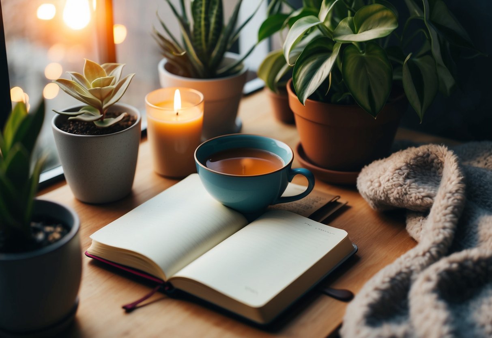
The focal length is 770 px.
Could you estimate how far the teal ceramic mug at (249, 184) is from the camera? 0.778 meters.
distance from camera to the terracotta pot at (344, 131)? 0.864 meters.
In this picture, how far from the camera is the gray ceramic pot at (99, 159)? 0.812 meters.
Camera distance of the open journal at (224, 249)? 0.749 meters.
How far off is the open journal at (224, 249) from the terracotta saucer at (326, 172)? 0.201 meters.
